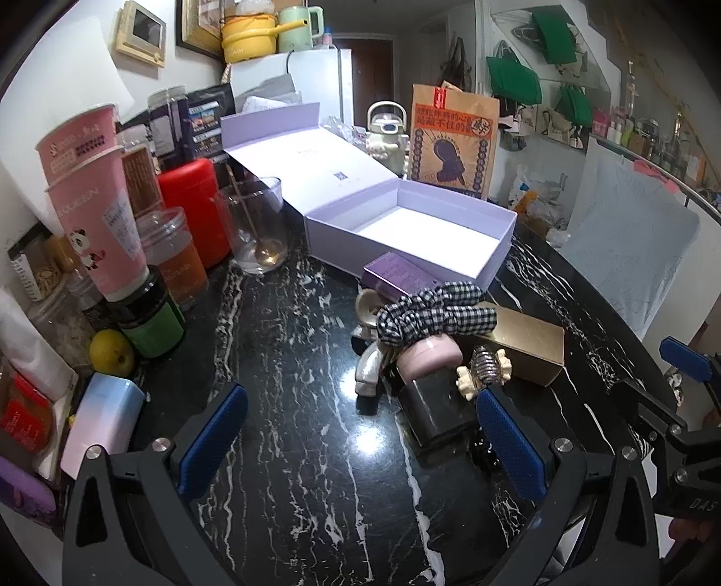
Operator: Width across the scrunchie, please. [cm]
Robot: about 3.4 cm
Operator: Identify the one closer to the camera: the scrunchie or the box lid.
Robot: the scrunchie
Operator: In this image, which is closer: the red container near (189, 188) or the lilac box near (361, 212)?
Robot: the red container
